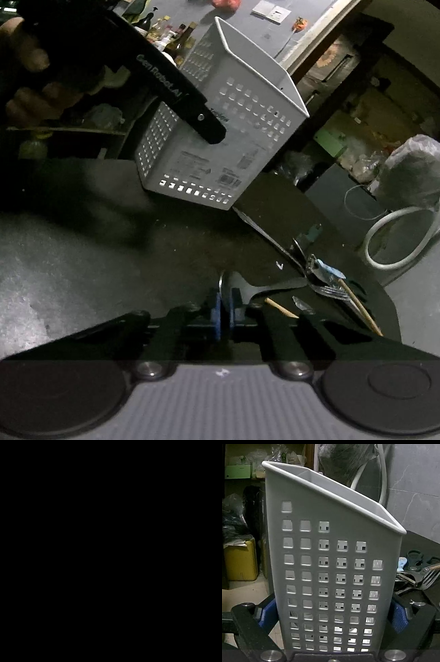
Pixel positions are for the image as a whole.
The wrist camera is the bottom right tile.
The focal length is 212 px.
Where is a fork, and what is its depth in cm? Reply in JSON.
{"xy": [430, 578], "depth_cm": 36.0}
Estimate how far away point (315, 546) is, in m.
0.102
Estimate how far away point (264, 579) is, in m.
1.780
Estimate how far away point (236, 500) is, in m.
1.707
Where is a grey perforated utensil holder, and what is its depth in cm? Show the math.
Location: (331, 564)
Edges: (271, 560), (398, 551)
Apparent size = sqrt((398 - 271)^2 + (560 - 551)^2) = 127 px
Actual size: about 6.5 cm
Depth = focal length * actual size / apparent size = 212 * 6.5 / 127 = 10.9 cm
